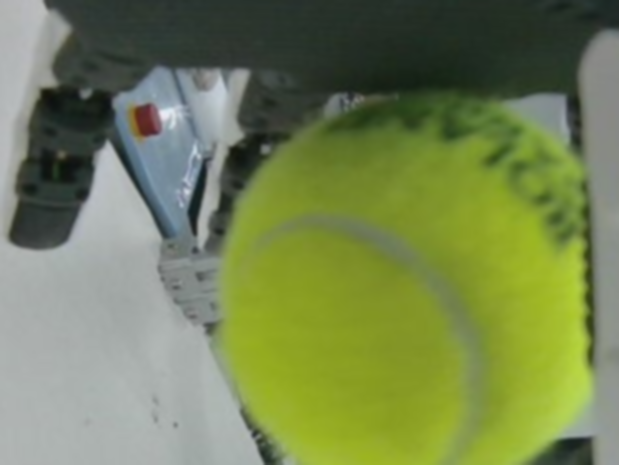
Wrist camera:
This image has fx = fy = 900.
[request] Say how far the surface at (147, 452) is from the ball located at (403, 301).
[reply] Roughly 50.4 cm.
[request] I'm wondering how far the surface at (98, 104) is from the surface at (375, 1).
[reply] Roughly 8.7 cm.
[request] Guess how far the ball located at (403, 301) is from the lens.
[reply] Roughly 10.9 cm.
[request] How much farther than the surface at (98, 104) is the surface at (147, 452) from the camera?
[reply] Roughly 41.4 cm.
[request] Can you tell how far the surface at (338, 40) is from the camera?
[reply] Roughly 9.8 cm.
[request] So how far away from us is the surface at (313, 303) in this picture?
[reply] Roughly 11.4 cm.
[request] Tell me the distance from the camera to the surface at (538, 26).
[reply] Roughly 9.4 cm.
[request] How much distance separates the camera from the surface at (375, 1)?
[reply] Roughly 9.1 cm.
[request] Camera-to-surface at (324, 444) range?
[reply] Roughly 12.0 cm.
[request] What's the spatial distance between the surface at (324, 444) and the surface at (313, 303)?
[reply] Roughly 2.1 cm.
